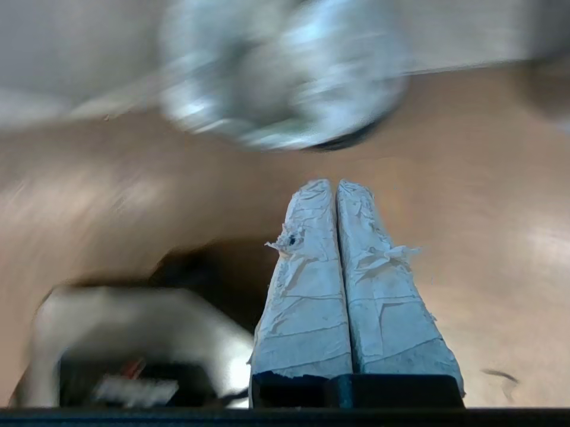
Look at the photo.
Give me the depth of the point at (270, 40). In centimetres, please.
The depth is 41.2 centimetres.
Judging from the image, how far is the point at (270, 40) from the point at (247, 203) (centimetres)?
Straight line: 36.2 centimetres.
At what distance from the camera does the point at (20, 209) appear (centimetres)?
Roughly 89.7 centimetres.
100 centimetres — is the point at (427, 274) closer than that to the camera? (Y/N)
Y
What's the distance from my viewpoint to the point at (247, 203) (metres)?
It's roughly 0.728 metres from the lens.
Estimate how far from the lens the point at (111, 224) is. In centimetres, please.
Somewhere near 83.4 centimetres.
